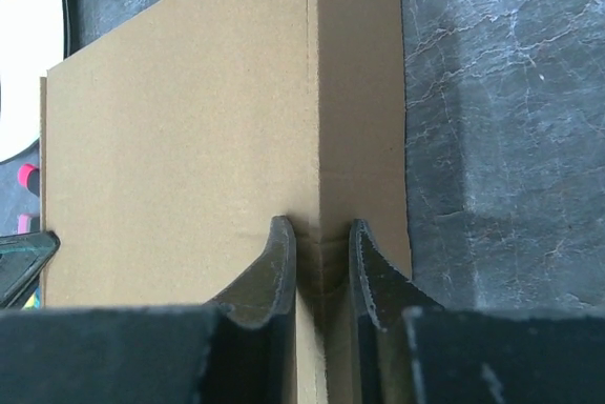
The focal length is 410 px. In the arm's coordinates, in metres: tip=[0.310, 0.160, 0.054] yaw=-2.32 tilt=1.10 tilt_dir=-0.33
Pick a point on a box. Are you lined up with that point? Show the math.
Box: at (179, 139)
Going straight down, the gripper lands at: (390, 224)
Error right in the picture ≈ -0.074 m
Error up in the picture ≈ 0.039 m
Picture right, in the arm's axes = (cos(yaw), sin(yaw)) = (cos(-2.32), sin(-2.32)) = (-0.681, -0.732)
Picture up, in the arm's axes = (-sin(yaw), cos(yaw)) = (0.732, -0.681)
Move = error right × picture right + error up × picture up = -0.074 × (-0.681, -0.732) + 0.039 × (0.732, -0.681) = (0.079, 0.028) m
Goal = tip + move = (0.310, 0.160) + (0.079, 0.028) = (0.389, 0.188) m
Distance to move = √(0.079² + 0.028²) = 0.084 m
Lined up (within 0.02 m)? 0.084 ≥ 0.02, so no
